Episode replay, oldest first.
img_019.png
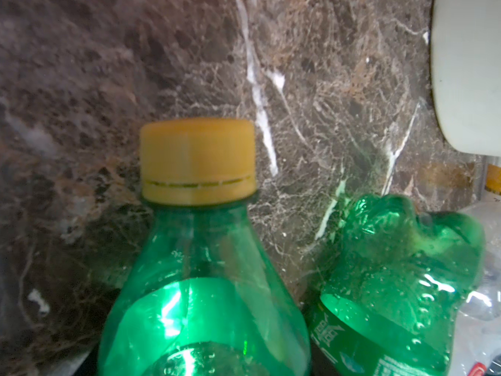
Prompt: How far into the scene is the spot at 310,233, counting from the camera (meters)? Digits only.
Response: 0.157

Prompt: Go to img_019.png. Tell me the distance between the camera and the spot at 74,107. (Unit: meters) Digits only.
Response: 0.070

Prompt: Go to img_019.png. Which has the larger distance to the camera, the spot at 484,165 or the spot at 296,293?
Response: spot at 484,165

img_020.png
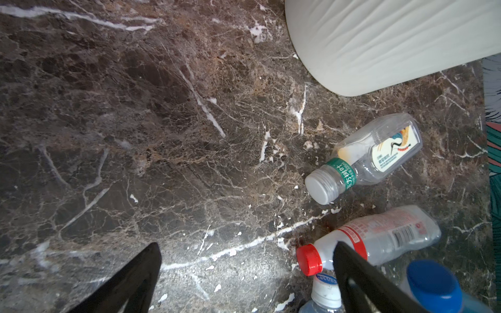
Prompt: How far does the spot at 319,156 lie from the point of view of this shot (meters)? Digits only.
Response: 0.258

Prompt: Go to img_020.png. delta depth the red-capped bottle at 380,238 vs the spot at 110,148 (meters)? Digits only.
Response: 0.061

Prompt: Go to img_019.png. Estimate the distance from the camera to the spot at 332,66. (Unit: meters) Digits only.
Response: 0.143

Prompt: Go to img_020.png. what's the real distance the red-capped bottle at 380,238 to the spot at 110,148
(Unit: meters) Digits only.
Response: 0.326

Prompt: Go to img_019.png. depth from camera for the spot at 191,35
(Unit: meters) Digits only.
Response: 0.091

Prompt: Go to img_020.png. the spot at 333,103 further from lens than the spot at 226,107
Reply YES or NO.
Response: YES

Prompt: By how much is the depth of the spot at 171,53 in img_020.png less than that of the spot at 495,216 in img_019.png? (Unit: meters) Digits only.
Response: 0.052

